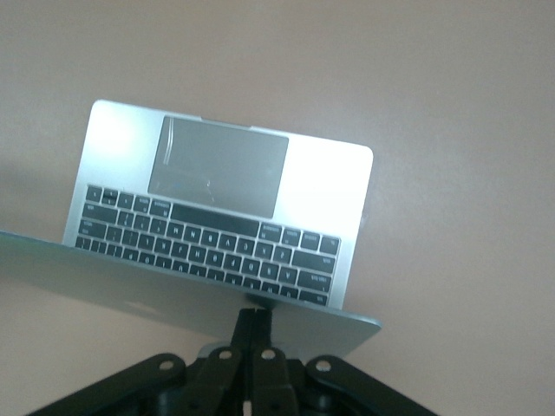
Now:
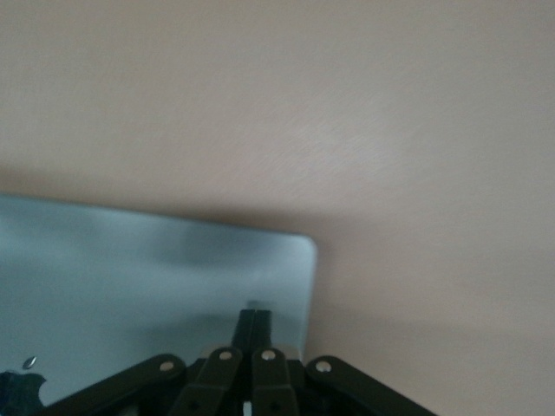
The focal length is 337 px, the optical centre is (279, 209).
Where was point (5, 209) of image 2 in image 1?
[207, 128]
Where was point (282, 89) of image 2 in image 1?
[356, 73]
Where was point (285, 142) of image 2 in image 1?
[357, 100]
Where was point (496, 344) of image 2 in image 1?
[480, 223]
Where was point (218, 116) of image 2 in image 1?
[321, 86]
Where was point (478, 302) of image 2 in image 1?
[468, 196]
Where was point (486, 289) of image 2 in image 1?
[474, 189]
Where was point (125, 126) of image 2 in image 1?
[271, 89]
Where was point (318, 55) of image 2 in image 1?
[377, 56]
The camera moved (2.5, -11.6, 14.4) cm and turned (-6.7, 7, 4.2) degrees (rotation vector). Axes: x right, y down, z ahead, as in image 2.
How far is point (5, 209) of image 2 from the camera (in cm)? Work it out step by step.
Same point in image 1: (207, 128)
Lens distortion: small
With the camera's turn undone = (207, 128) rotated by (6.7, -7, -4.2) degrees = (151, 89)
Disparity in x = 151 - 5 = 146 px
Pixels from centre = 151 - 279 = -128 px
Depth = (focal length * move right - pixels from centre * move ahead) / disparity = (337 * 2.5 - (-128) * 14.4) / 146 = (842.5 - (-1843.2)) / 146 = 2685.7 / 146 = 18.4 cm
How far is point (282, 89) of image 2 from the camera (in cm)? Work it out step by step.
Same point in image 1: (356, 73)
Lens distortion: small
With the camera's turn undone = (356, 73) rotated by (6.7, -7, -4.2) degrees = (305, 24)
Disparity in y = 24 - 89 = -65 px
Pixels from centre = 24 - 209 = -185 px
Depth = (focal length * move down - pixels from centre * move ahead) / disparity = (337 * (-11.6) - (-185) * 14.4) / (-65) = (-3909.2 - (-2664)) / (-65) = -1245.2 / (-65) = 19.2 cm
